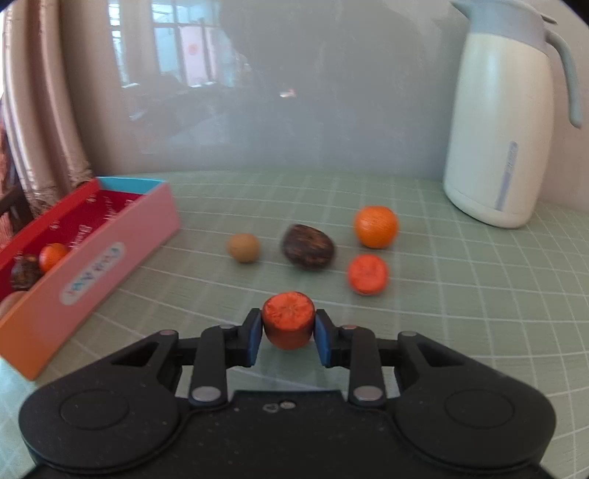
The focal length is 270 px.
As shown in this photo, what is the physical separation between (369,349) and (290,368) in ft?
0.319

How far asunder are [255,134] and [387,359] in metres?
0.416

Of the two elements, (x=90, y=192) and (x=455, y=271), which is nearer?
(x=455, y=271)

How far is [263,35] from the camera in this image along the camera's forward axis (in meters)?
0.315

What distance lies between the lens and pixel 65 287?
0.170 m

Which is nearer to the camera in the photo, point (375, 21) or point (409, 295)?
point (409, 295)

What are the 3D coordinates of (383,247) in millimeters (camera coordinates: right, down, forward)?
(85, -3, 238)

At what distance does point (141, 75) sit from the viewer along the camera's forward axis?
1.298ft

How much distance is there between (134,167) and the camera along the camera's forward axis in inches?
21.14

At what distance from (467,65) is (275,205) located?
28.4 cm

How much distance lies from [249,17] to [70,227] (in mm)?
405

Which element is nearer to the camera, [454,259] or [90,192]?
[454,259]

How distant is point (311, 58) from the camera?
32.3 cm

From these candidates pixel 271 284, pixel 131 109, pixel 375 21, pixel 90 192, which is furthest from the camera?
pixel 131 109

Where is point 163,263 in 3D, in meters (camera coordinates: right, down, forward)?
(-0.125, 0.013, 0.252)

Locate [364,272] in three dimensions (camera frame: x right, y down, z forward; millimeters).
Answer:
(55, 16, 196)

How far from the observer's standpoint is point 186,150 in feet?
1.556

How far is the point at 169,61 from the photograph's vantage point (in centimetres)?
37.0

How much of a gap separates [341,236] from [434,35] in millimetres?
315

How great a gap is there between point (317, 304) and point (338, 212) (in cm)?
13.3

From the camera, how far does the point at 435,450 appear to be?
0.036 meters

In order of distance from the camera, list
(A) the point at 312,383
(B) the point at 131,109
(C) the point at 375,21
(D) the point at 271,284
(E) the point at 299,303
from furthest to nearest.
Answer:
1. (B) the point at 131,109
2. (C) the point at 375,21
3. (D) the point at 271,284
4. (A) the point at 312,383
5. (E) the point at 299,303

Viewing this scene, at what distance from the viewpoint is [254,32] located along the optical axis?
31.5 cm
